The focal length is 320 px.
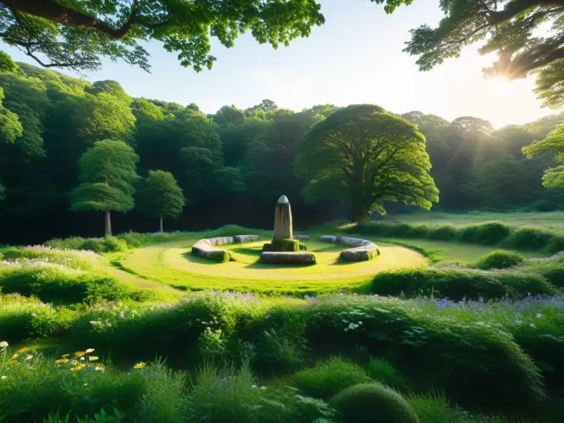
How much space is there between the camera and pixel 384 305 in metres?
6.21

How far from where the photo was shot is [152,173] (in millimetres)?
30111

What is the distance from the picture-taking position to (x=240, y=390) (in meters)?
3.37

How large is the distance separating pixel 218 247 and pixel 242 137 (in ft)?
93.8

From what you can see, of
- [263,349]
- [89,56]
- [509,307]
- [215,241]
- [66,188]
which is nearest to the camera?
[263,349]

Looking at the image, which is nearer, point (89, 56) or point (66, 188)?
point (89, 56)

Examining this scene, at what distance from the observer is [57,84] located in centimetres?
3918

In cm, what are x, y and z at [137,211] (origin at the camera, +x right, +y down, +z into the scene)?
(-1612, 3, 3623)

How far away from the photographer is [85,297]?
342 inches

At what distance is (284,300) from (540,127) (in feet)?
64.1

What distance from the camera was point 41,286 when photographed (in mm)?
9302

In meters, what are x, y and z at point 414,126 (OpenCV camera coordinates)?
(11.13, -7.18, 27.05)

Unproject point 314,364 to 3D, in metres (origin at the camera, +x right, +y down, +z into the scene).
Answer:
(0.52, 2.41, 5.08)

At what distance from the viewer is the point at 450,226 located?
846 inches

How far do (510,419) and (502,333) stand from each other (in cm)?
125

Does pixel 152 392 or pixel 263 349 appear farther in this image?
pixel 263 349

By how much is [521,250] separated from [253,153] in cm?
3097

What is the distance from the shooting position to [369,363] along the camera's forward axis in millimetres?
4857

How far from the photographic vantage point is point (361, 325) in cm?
571

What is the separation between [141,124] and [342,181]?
89.0 ft

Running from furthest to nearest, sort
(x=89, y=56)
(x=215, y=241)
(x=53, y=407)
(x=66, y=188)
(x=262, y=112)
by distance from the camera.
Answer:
(x=262, y=112)
(x=66, y=188)
(x=215, y=241)
(x=89, y=56)
(x=53, y=407)

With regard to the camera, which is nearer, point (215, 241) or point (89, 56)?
point (89, 56)

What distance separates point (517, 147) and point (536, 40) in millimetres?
47804
